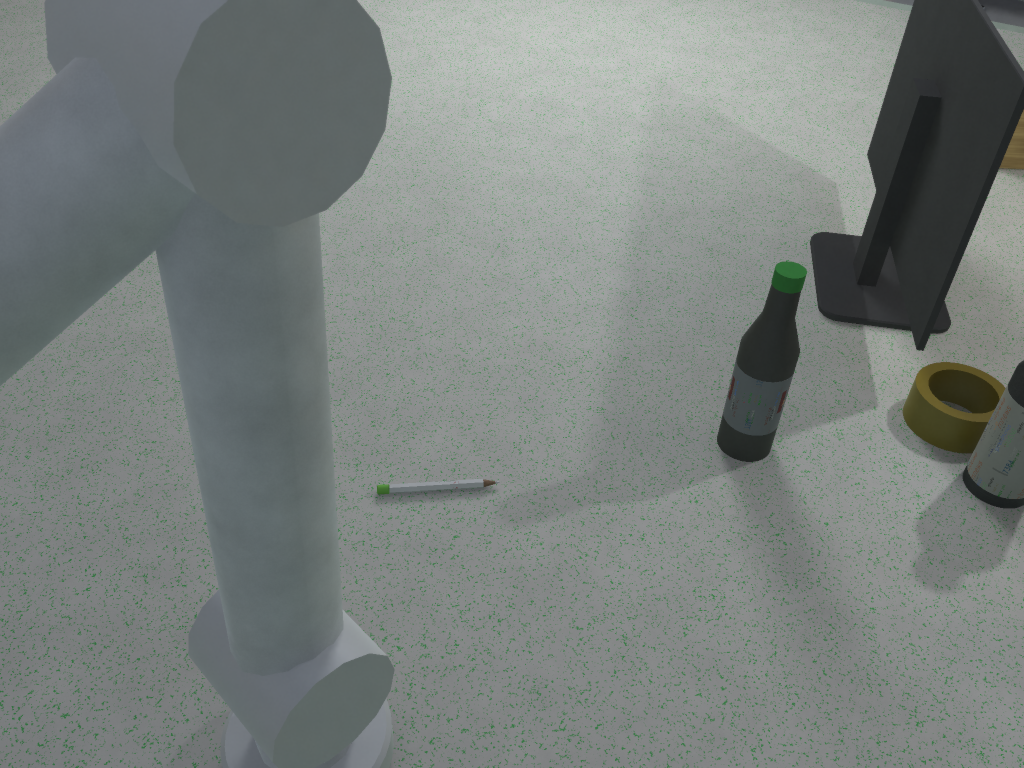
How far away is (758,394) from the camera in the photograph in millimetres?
933

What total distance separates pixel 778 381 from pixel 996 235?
2.282 feet

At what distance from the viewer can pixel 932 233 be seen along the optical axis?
1.039 m

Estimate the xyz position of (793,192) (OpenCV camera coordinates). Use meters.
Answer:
(0.456, -0.310, 1.467)

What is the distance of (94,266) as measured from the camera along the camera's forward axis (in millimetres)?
380

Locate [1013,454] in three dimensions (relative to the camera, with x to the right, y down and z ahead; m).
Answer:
(0.504, 0.071, 0.911)

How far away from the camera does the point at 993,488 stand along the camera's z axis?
944mm

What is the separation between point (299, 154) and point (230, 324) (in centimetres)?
9.4

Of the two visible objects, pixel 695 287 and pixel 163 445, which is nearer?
pixel 163 445

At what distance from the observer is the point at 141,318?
3.803 ft

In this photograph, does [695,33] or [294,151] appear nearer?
[294,151]

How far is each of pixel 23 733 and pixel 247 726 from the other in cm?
26.1

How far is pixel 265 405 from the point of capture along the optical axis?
45.4 cm

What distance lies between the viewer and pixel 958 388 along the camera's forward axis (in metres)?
1.066

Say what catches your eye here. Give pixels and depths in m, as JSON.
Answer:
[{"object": "bottle", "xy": [763, 370], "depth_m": 0.913}]

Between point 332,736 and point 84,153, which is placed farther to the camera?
point 332,736

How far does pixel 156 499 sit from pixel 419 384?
0.318 meters

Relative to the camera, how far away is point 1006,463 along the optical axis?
92.0 cm
